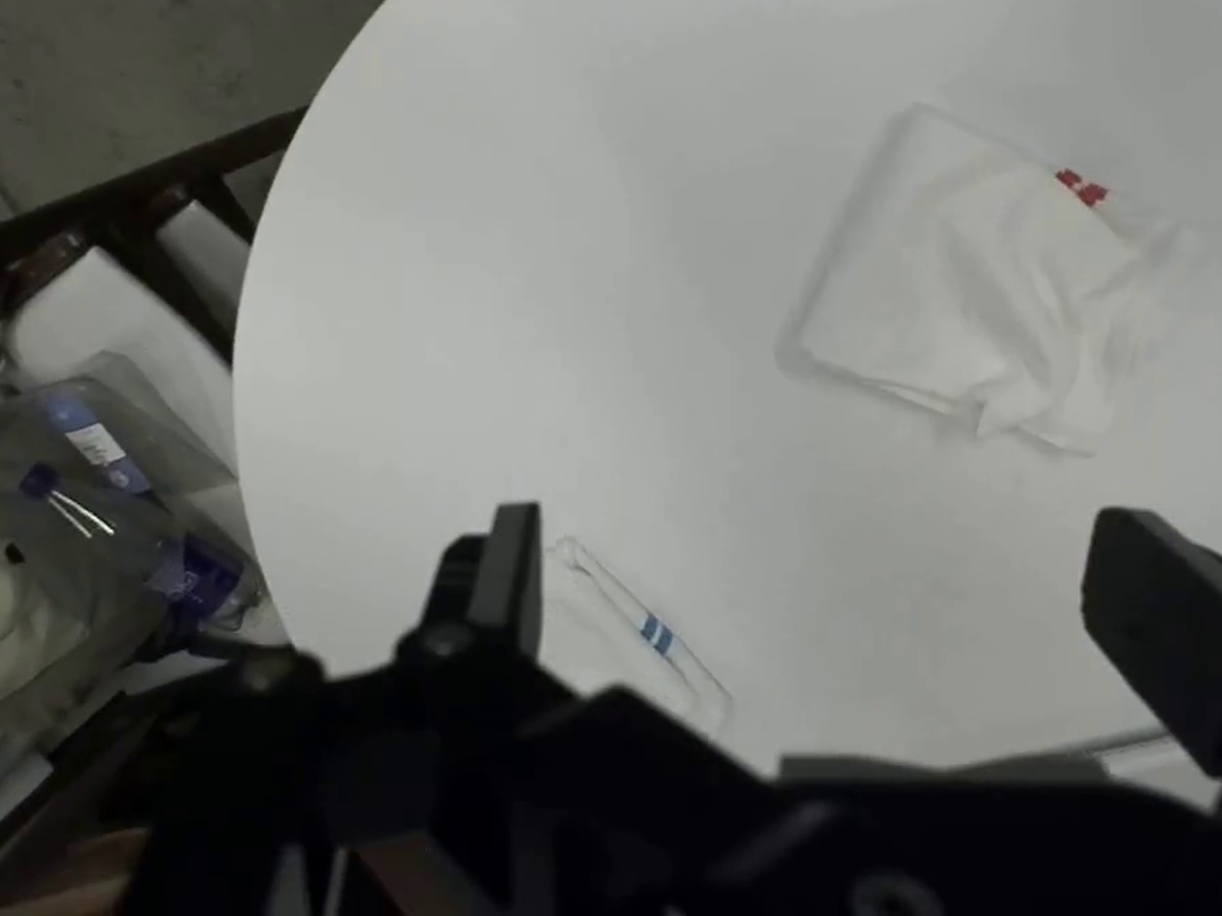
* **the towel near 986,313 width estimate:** 181 mm
